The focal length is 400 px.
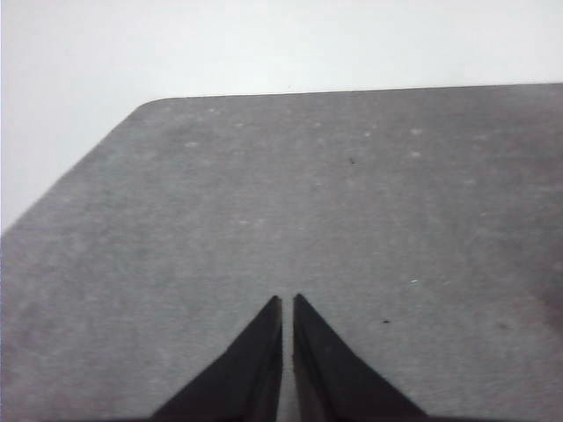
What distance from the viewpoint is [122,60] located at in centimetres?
68.4

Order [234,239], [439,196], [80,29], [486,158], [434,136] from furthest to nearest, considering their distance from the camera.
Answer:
[80,29] > [434,136] > [486,158] > [439,196] > [234,239]

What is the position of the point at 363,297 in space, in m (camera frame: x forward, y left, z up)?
(0.288, -0.054, -0.062)

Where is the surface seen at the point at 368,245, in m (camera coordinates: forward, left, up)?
(0.338, -0.068, -0.029)

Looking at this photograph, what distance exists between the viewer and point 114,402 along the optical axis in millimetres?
230

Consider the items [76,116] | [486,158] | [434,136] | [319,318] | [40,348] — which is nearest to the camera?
[319,318]

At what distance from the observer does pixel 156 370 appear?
247 millimetres

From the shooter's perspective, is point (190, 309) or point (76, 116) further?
point (76, 116)

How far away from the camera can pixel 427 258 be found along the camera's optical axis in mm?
320

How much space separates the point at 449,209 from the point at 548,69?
0.485m

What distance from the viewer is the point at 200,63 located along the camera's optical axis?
2.251 ft

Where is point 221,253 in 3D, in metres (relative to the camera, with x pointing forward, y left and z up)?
(0.340, 0.057, -0.036)

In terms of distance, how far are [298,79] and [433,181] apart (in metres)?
0.363

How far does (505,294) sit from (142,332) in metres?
0.252

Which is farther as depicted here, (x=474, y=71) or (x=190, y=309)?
(x=474, y=71)

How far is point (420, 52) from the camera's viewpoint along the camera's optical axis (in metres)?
0.670

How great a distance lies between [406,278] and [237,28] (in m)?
0.527

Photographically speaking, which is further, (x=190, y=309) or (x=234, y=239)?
(x=234, y=239)

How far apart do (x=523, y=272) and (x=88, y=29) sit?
708 millimetres

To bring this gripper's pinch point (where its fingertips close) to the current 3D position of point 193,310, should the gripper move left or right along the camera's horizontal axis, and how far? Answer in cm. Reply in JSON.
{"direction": "left", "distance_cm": 6.9}

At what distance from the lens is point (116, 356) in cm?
25.7

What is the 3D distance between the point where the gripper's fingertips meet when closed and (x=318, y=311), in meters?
0.163

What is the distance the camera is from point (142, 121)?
0.645 meters

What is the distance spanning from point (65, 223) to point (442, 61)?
24.30 inches

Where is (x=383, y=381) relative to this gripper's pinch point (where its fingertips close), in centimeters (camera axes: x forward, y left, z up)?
(-4.8, -1.7, -0.2)

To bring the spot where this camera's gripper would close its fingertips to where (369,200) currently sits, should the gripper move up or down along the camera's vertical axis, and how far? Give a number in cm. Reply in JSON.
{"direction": "up", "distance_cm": 4.1}

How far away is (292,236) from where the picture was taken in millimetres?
355
